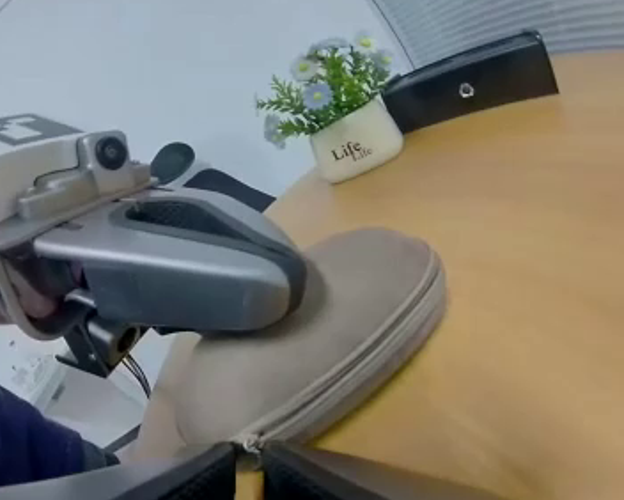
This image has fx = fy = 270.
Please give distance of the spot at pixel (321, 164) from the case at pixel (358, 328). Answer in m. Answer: Just about 0.331 m.
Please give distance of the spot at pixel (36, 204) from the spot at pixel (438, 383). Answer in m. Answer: Just about 0.193 m.
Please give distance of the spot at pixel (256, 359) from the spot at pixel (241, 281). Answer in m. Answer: Just about 0.044 m.
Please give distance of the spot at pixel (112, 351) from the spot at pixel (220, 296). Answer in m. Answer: Just about 0.099 m.
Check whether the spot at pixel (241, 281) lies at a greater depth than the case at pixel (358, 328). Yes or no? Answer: No.
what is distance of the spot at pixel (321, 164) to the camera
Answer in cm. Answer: About 40.4 cm.
